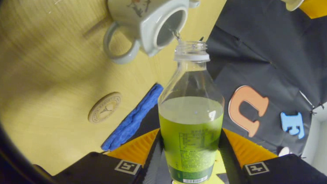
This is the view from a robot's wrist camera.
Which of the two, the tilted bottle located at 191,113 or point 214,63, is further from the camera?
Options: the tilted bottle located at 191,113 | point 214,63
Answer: point 214,63
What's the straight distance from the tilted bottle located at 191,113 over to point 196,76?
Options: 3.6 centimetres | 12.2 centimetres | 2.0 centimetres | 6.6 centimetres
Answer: 3.6 centimetres
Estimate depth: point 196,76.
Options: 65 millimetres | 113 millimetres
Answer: 113 millimetres
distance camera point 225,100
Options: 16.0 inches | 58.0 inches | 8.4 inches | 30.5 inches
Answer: 30.5 inches
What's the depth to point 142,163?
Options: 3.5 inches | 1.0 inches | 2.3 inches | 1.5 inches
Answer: 3.5 inches
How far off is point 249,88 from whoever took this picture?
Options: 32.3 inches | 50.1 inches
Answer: 32.3 inches
